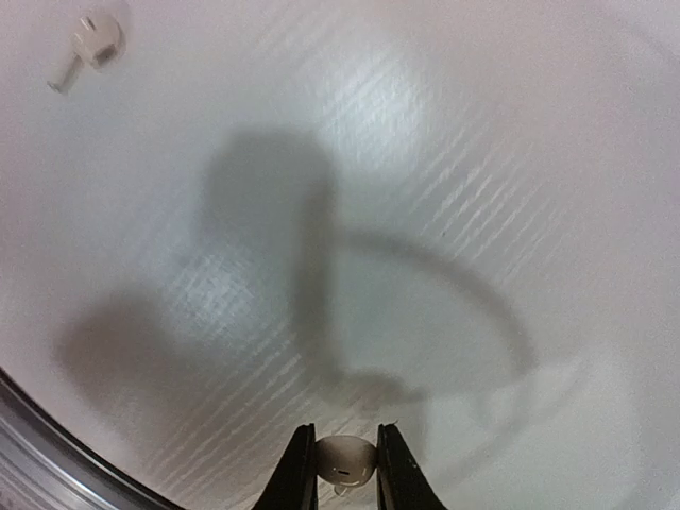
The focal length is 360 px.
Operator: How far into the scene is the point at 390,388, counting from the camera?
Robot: That's 4.8 inches.
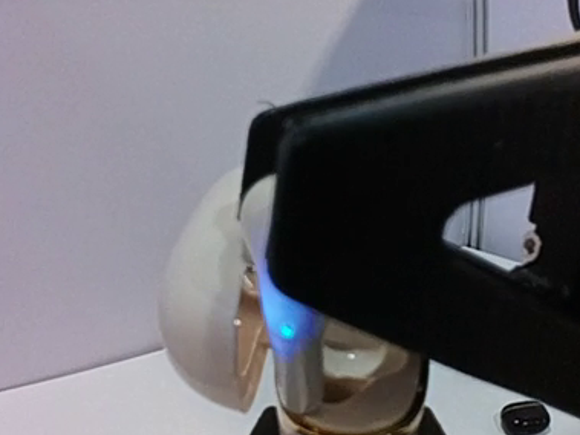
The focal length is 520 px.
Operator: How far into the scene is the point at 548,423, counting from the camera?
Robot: That's 19.6 inches.
